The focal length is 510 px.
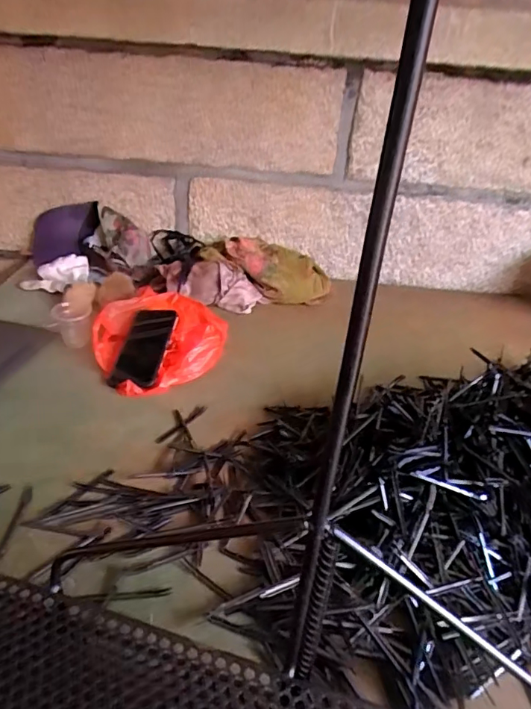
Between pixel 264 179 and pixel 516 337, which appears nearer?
pixel 516 337

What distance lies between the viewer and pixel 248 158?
42.45 inches

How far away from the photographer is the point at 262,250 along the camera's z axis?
1.063 metres

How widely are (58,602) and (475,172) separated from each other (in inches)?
41.69

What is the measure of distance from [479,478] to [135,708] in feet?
1.341

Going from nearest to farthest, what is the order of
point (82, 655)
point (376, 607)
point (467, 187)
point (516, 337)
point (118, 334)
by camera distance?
1. point (82, 655)
2. point (376, 607)
3. point (118, 334)
4. point (516, 337)
5. point (467, 187)

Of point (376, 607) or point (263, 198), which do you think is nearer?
point (376, 607)

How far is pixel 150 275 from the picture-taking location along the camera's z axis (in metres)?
1.015

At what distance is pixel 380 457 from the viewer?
605 mm

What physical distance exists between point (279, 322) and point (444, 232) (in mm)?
436

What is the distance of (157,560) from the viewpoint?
1.769ft

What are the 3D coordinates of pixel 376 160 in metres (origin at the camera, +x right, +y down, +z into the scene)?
(0.231, -0.403, 1.056)

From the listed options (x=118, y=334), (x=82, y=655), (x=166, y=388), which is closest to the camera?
(x=82, y=655)

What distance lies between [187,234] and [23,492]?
69.1 centimetres

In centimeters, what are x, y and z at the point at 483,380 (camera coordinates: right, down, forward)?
(28.3, 3.3, 65.8)

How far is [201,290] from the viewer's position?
0.980 metres

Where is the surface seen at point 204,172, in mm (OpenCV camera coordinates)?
(-131, -393, 1093)

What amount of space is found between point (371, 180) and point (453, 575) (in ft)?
2.700

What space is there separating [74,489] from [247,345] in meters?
0.407

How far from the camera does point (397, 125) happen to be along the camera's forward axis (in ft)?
0.663

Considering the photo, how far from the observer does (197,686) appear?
372 mm

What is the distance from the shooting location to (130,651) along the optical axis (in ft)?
1.275

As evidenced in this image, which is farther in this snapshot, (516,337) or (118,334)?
(516,337)
